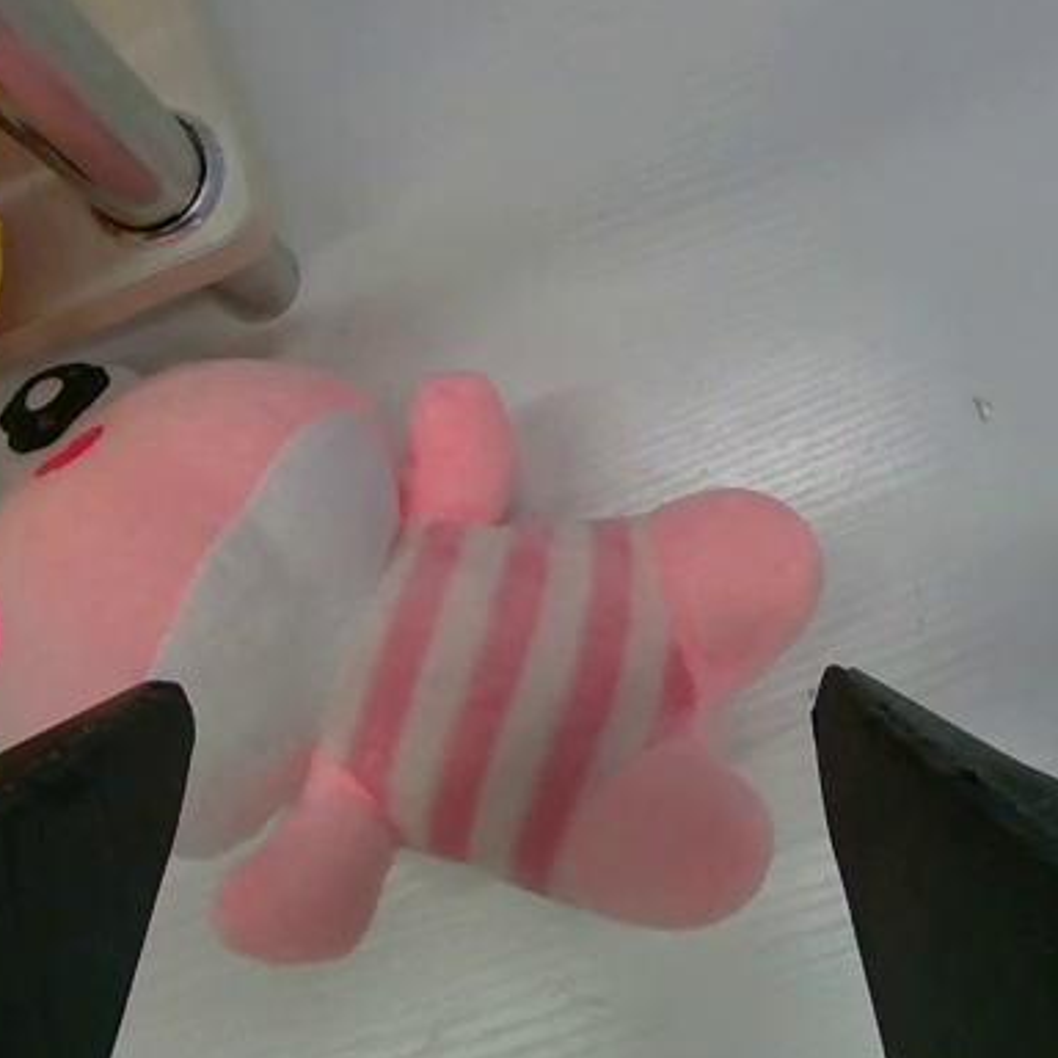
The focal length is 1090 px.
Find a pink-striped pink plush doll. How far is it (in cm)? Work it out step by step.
Position in the image: (425, 673)
Endpoints: (333, 955), (369, 400)
Span in pixels = sqrt((369 - 333)**2 + (955 - 400)**2) = 556 px
Actual span ~ 11.1 cm
Distance from the camera = focal length * actual span / span in pixels = 1090 * 11.1 / 556 = 21.8 cm
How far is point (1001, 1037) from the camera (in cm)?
9.1
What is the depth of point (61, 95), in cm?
18.2
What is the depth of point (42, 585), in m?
0.204
